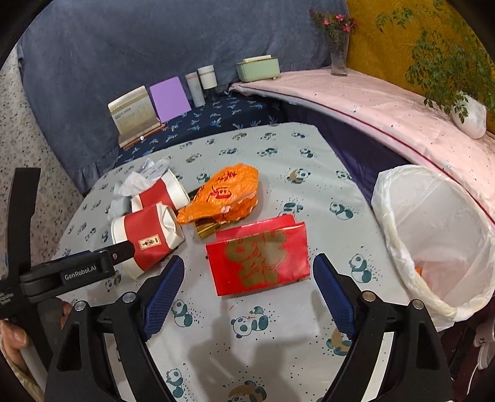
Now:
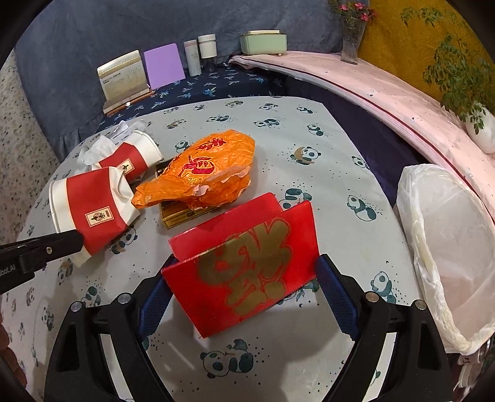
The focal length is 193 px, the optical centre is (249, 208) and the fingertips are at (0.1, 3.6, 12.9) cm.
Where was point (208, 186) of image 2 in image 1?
[230, 206]
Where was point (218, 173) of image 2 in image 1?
[235, 197]
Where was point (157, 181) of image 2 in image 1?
[192, 205]
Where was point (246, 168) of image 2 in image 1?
[253, 192]
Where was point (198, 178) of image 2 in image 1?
[221, 202]
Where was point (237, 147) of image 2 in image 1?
[246, 177]
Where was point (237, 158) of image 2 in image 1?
[246, 185]
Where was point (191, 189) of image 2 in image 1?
[220, 208]
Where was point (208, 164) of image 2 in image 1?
[227, 191]
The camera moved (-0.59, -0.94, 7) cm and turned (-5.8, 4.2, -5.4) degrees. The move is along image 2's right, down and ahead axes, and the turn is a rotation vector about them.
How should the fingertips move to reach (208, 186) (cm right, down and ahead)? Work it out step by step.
Same point in image 1: (230, 206)
Lens distortion: small
Corrected for the turn = (230, 206) rotated by (5.8, -4.2, 5.4) degrees = (217, 184)
Disparity in x = 217 - 208 = 9 px, too small to triangulate
Estimated depth ~ 14.0 cm
Right of the camera = (x - centre x) * depth / focal length = (208 - 249) * 14.0 / 193 = -3.0 cm
Down from the camera = (y - centre y) * depth / focal length = (186 - 208) * 14.0 / 193 = -1.6 cm
Offset = (right, down, depth) - fingertips = (-3.0, -1.6, 14.0) - (0.1, 3.6, 12.9) = (-3.1, -5.2, 1.1) cm
If I closed now, would that point be between the fingertips? no
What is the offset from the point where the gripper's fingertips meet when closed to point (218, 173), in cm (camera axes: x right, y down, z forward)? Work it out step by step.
Same point in image 1: (235, 197)
Lens distortion: small
Corrected for the turn = (235, 197) rotated by (5.8, -4.2, 5.4) degrees = (222, 175)
Disparity in x = 222 - 218 = 4 px, too small to triangulate
Estimated depth ~ 14.9 cm
Right of the camera = (x - centre x) * depth / focal length = (218 - 249) * 14.9 / 193 = -2.4 cm
Down from the camera = (y - centre y) * depth / focal length = (173 - 208) * 14.9 / 193 = -2.7 cm
Offset = (right, down, depth) - fingertips = (-2.4, -2.7, 14.9) - (0.1, 3.6, 12.9) = (-2.5, -6.3, 2.0) cm
If I closed now, would that point be between the fingertips? no
